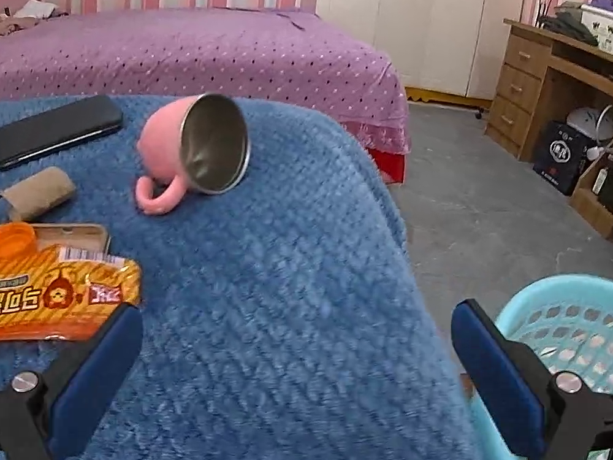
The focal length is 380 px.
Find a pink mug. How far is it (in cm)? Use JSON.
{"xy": [193, 142], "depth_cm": 32.7}
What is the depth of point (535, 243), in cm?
115.0
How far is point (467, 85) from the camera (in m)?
2.496
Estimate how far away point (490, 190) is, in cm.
146.8
